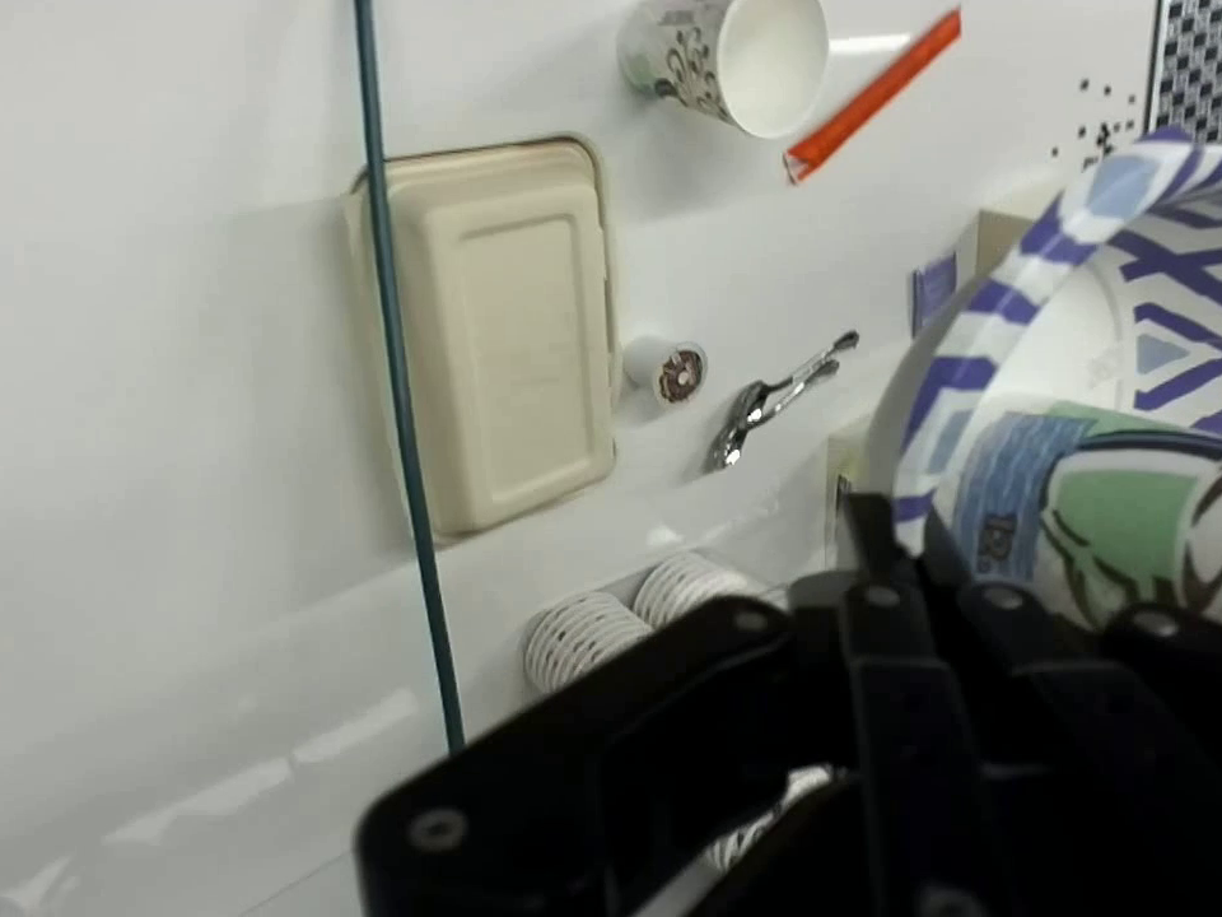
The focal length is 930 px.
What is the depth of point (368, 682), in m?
0.640
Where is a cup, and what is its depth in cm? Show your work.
Pixel: (726, 55)
Edge pixels: (621, 69), (824, 69)
Size in pixels = 824 − 621 = 203 px
Physical size ≈ 12.6 cm
Depth = focal length × physical size / size in pixels = 930 × 12.6 / 203 = 57.7 cm
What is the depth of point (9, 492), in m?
0.456
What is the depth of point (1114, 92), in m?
0.982
